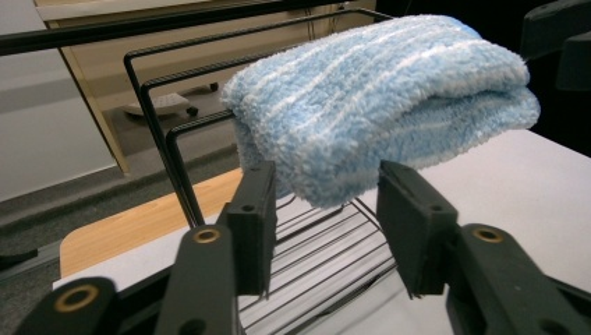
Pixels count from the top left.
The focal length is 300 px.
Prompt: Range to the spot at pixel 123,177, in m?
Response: Around 1.371 metres.

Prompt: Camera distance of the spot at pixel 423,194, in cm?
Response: Around 8.0 centimetres.

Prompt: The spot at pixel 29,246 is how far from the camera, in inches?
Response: Around 43.1 inches.

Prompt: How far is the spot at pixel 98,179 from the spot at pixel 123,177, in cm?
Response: Around 9.7 centimetres.

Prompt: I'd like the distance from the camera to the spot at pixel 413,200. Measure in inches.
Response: Around 3.1 inches.

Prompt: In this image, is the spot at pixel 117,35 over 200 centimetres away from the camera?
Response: No.

